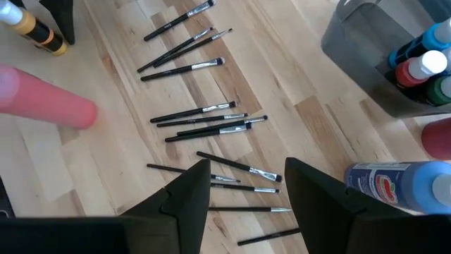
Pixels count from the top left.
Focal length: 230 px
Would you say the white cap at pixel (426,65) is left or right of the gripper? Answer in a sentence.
With the gripper as reference, the white cap at pixel (426,65) sits to the right.

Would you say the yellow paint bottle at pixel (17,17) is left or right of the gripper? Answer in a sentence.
With the gripper as reference, the yellow paint bottle at pixel (17,17) sits to the left.

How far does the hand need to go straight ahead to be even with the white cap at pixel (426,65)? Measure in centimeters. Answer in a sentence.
Looking down the gripper's axis, the fingertips are behind the white cap at pixel (426,65) by 16.5 centimeters.

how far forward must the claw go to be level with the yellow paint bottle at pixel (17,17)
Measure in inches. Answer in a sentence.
Depth-wise, along the approach, the yellow paint bottle at pixel (17,17) lies in front of the fingers by 9.2 inches.

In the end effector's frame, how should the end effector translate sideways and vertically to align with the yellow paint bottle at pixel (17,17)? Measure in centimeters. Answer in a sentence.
To center the yellow paint bottle at pixel (17,17) on the tool axis, the gripper moves 29.2 centimeters to the left and 8.6 centimeters up.

